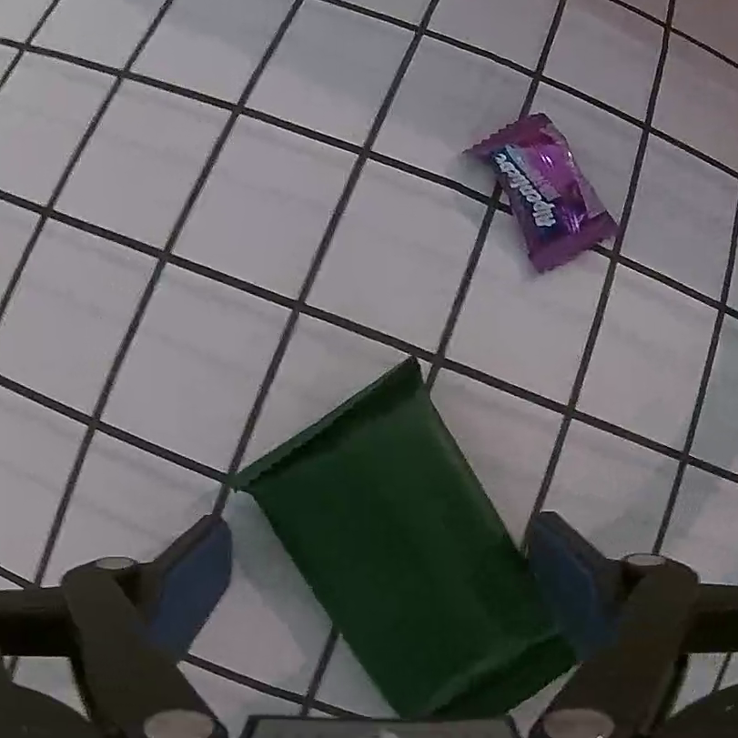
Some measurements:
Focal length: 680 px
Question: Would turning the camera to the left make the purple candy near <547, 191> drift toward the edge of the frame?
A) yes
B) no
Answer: A

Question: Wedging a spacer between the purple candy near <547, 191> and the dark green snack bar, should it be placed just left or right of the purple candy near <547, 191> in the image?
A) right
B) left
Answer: B

